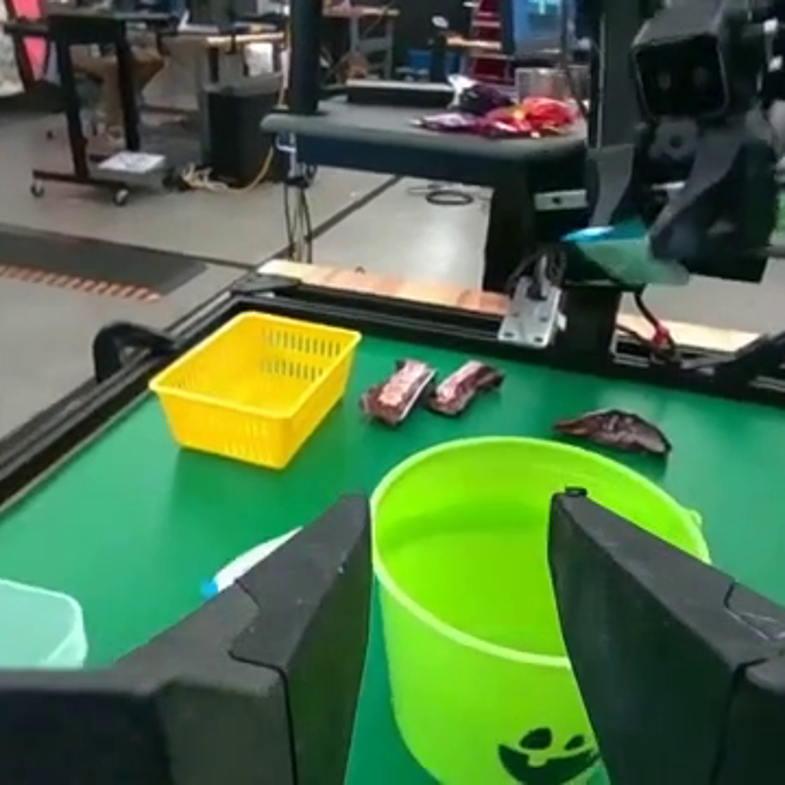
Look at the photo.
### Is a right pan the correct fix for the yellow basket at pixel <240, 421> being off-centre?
No

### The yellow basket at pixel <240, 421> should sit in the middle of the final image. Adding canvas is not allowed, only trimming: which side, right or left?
Right

